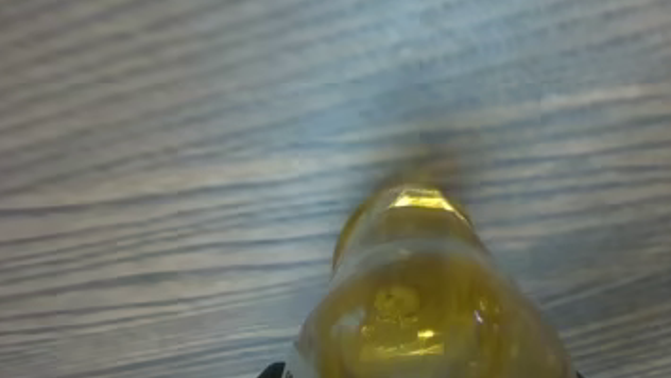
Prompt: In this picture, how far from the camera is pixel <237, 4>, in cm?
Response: 23.3 centimeters

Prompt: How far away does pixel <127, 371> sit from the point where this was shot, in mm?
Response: 255 millimeters

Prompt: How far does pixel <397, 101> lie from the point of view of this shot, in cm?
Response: 22.9 centimeters

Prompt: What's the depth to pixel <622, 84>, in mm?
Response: 216 millimeters

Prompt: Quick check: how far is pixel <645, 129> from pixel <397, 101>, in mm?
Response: 94 millimeters

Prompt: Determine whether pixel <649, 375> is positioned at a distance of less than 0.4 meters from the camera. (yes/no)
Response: Yes

